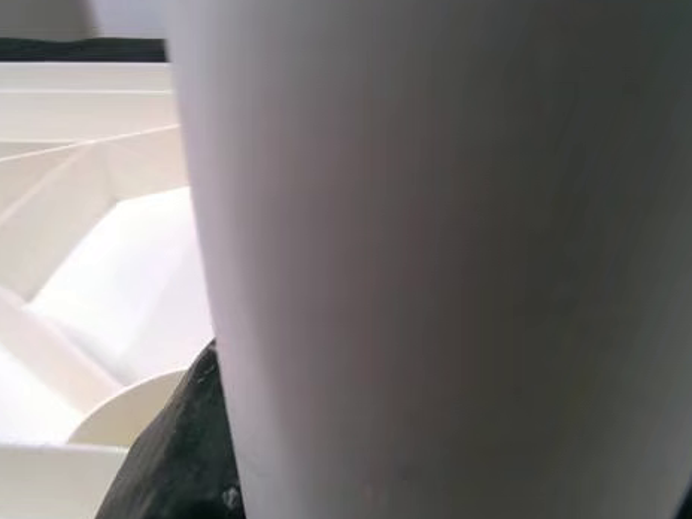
Where along the depth axis is the spot at pixel (357,99), counting from the camera? Roughly is fine.
About 5 centimetres

I want to know how far the spot at pixel (612,363) is from the camera. Roughly is fine.
About 5 centimetres

In this image, which is closer: the spot at pixel (655,45) or the spot at pixel (190,475)?
The spot at pixel (655,45)

From this vantage point, how far off is the spot at pixel (158,421)? Roughly is fine.
About 7 centimetres

